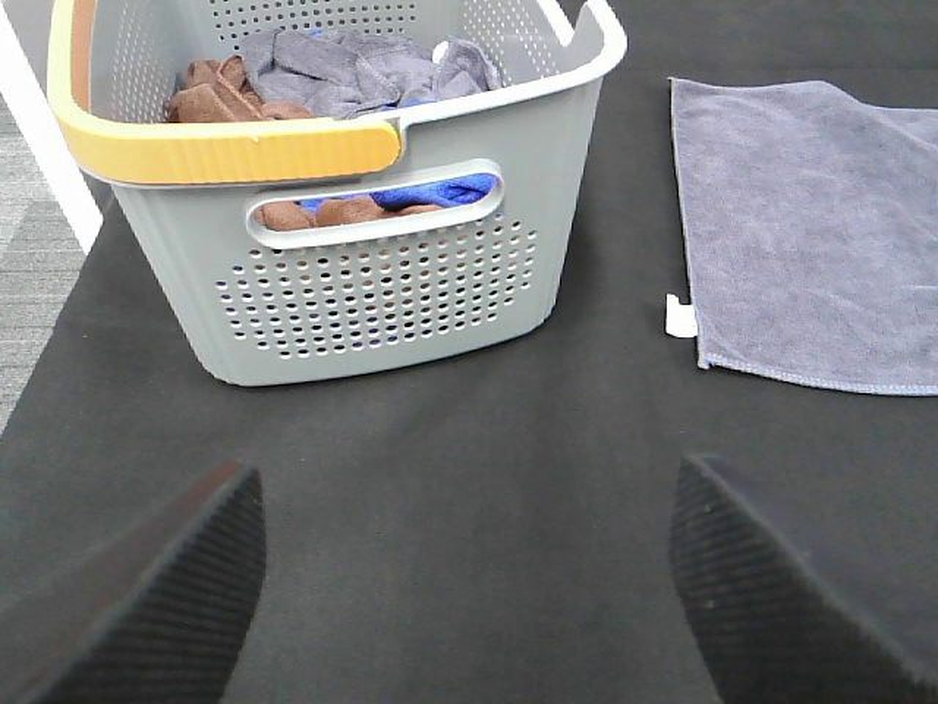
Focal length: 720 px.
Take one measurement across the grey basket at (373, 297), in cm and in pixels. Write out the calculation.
Real span ≈ 22.3 cm
Edges: (116, 192), (576, 192)
Apparent span = 576 - 116 = 460 px
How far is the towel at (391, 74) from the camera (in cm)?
53.9
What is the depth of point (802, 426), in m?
0.43
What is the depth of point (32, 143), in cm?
54.1
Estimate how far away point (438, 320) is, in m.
0.42
